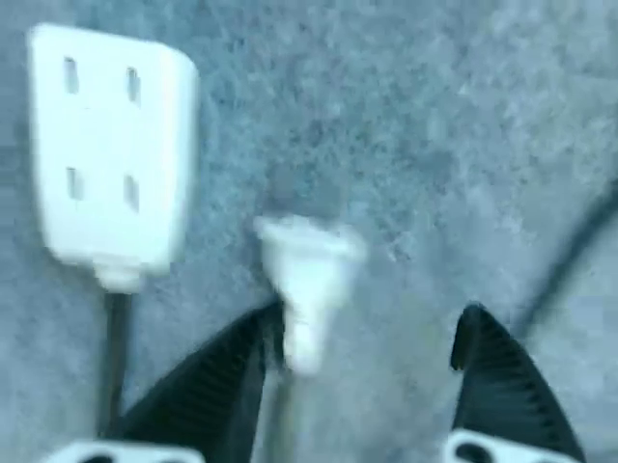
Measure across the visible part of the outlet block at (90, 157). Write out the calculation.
True span ≈ 3.0 cm
Endpoints: (33, 157), (193, 157)
Apparent span = 193 - 33 = 160 px
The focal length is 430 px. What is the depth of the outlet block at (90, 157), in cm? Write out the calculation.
Distance = focal length × true span / apparent span = 430 × 3.0 / 160 = 8.1 cm
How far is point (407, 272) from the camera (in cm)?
11.3
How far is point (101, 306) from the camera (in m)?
0.112
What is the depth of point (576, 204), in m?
0.112
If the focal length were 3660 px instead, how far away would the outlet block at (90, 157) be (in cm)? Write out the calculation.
Distance = focal length × true span / apparent span = 3660 × 3.0 / 160 = 68.6 cm
